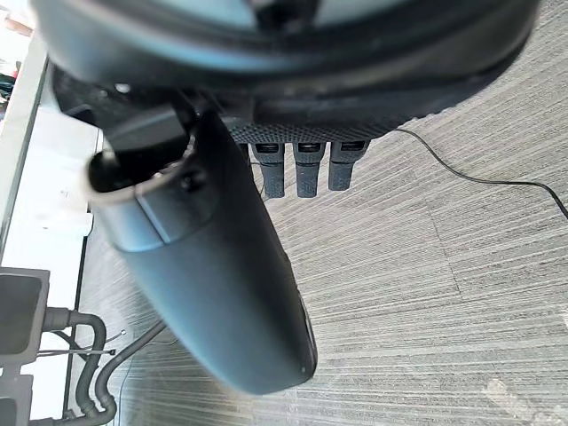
I'd like the distance from the camera to pixel (x=253, y=310). Answer in cm.
Answer: 6.4 cm
Judging from the image, how far is pixel (x=159, y=311) from pixel (x=248, y=251) (cm)?
Answer: 2.6 cm
Determine the distance from pixel (x=255, y=143) to pixel (x=253, y=310). Answer in cm.
Answer: 5.7 cm
Judge whether pixel (x=248, y=251) lies more than 9 cm away from the camera.
Answer: no
dist pixel (x=43, y=322) to pixel (x=550, y=213) (cm)?
Answer: 133.9 cm
Would you say pixel (x=255, y=143) is behind pixel (x=439, y=411), depth-wise, from the camera's view?
Answer: no
I need to know which of pixel (x=43, y=322) and pixel (x=159, y=311) is farther from the camera.
Answer: pixel (x=43, y=322)
What is the distance between the camera and pixel (x=550, y=213) (cm)?
Answer: 49.3 cm
